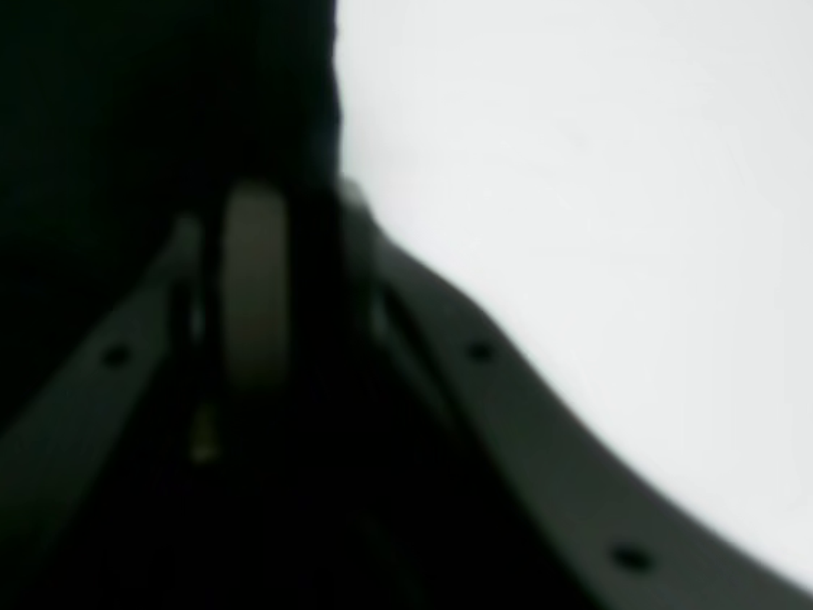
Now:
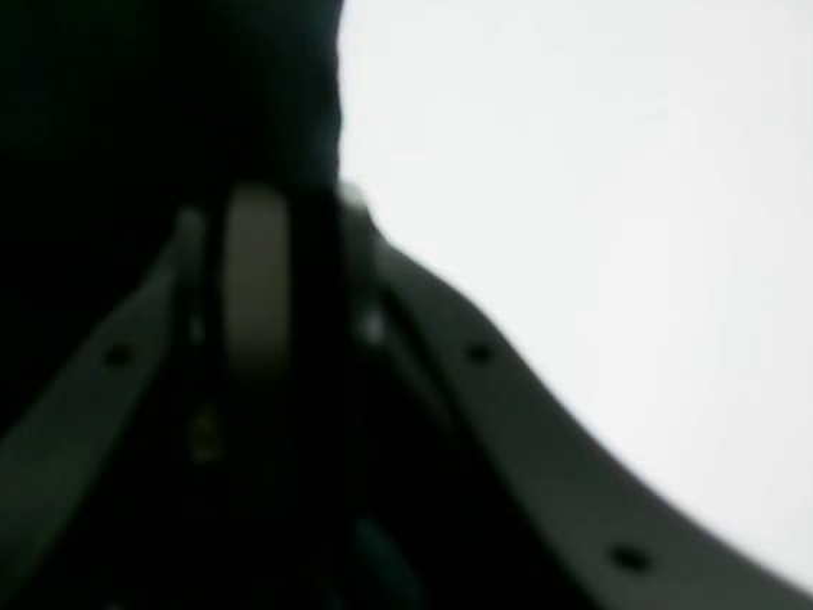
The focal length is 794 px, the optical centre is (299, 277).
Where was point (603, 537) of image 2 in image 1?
on the gripper
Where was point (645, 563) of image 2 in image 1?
on the gripper
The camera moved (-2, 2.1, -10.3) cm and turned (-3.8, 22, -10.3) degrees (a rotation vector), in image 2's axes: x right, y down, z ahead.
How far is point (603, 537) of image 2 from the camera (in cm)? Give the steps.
Same point in image 1: it moves with the camera, so can't triangulate
Depth: about 5.8 cm
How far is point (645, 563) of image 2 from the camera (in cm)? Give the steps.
Same point in image 1: it moves with the camera, so can't triangulate
Depth: about 5.6 cm
